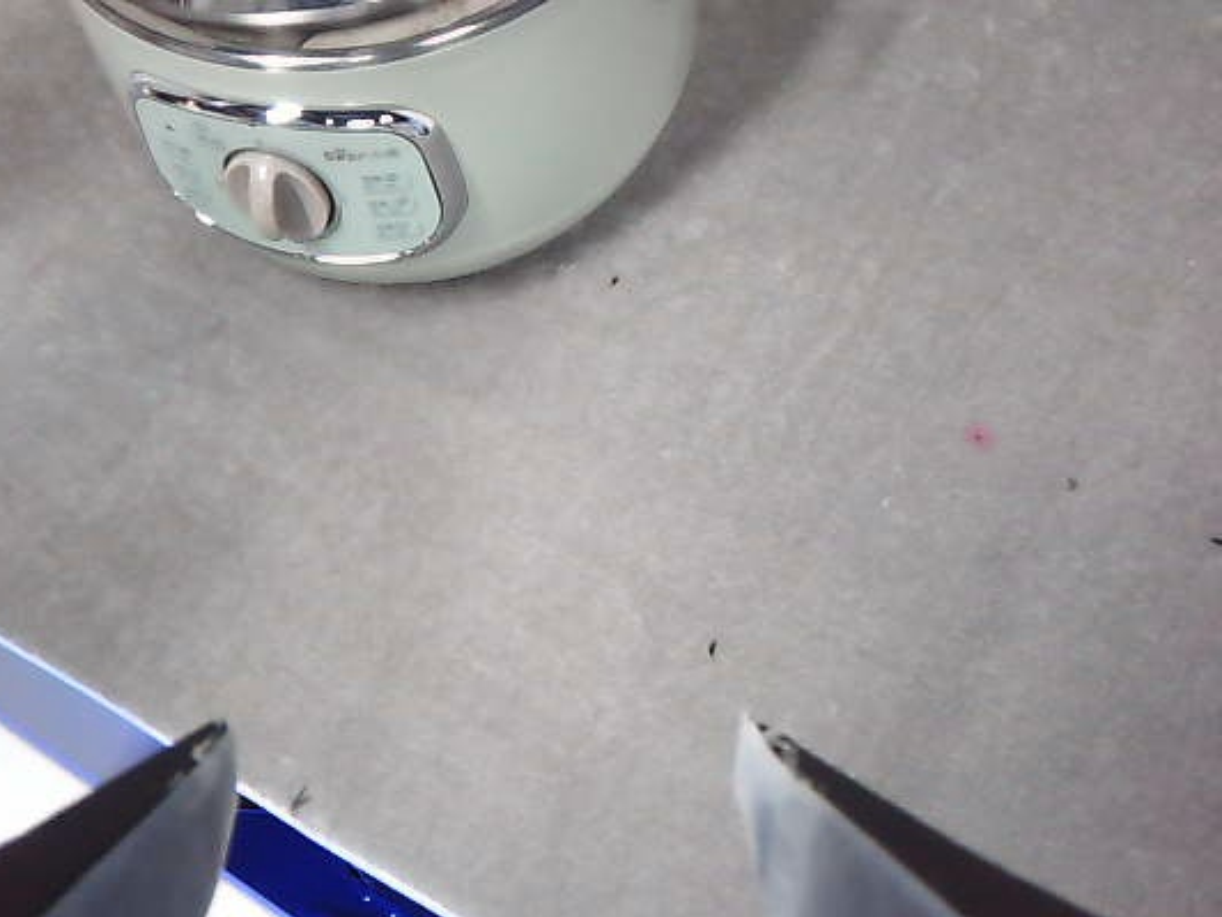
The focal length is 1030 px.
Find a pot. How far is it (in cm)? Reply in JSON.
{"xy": [536, 113], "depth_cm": 35.8}
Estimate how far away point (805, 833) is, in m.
0.112
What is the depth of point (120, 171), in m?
0.489
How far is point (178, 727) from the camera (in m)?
0.393
